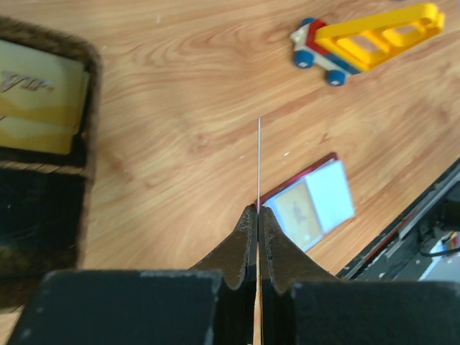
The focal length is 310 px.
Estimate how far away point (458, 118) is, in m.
0.690
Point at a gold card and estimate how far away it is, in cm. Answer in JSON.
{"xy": [13, 80], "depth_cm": 23.0}
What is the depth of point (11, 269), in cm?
26.0
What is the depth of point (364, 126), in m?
0.509
